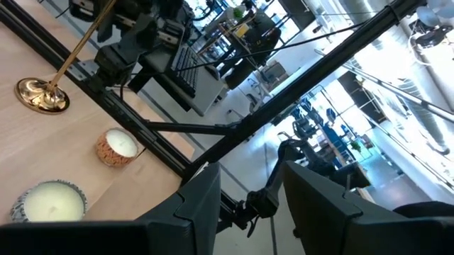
Which vertical edge of the picture, left or right, is furthest from the round white candle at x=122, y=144?
Right
Would cropping away the left half of this picture keep the round white candle in view?
No
